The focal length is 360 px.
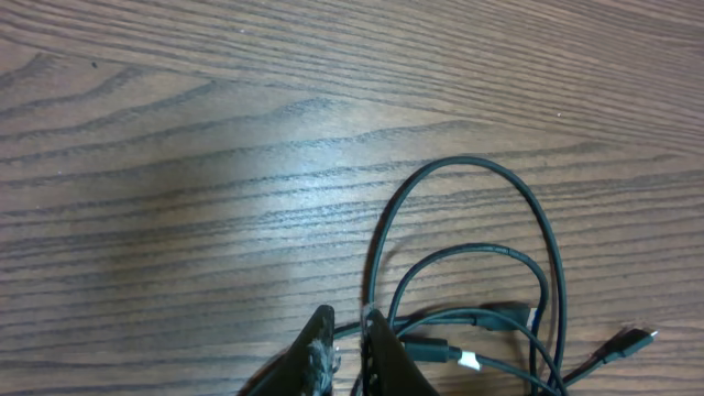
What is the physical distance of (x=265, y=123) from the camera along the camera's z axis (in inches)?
6.60

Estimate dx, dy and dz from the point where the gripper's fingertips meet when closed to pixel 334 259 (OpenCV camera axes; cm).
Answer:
(-0.8, -0.4, 8.1)

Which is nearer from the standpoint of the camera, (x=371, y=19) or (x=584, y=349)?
(x=371, y=19)

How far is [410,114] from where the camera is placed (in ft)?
0.627

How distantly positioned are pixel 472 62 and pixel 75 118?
7.75 inches

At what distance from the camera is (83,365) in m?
0.143

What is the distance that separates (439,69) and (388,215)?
0.282 ft

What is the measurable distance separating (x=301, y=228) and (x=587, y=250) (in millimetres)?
185

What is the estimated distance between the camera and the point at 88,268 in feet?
0.474

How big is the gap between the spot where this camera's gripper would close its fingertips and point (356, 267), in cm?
8.4

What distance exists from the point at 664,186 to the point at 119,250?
33.7cm

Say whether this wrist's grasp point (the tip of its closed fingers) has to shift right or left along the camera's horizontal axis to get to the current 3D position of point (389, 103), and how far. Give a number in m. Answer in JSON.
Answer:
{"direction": "right", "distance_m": 0.020}

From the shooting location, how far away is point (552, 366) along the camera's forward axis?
20.8 cm

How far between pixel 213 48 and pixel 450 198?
0.140m

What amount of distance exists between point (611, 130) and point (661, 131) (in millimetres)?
50

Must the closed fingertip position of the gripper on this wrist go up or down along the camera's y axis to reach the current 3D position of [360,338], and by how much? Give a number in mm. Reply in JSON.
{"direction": "down", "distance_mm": 36}

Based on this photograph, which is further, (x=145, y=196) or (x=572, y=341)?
(x=572, y=341)

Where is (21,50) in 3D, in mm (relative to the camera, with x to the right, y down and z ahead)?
(-131, -59, 140)

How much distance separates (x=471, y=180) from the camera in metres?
0.201

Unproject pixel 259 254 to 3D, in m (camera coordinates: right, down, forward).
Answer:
(-0.043, 0.026, 0.165)

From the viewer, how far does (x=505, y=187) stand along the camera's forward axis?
0.209 metres

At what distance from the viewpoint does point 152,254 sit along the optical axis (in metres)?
0.152

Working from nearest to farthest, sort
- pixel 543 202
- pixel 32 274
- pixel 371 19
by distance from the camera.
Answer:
pixel 32 274 → pixel 371 19 → pixel 543 202

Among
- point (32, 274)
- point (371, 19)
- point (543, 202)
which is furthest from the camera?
point (543, 202)

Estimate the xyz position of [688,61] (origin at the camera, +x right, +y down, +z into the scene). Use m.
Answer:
(0.248, -0.102, 0.262)

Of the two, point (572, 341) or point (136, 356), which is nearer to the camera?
point (136, 356)

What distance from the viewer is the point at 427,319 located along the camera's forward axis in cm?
18.8
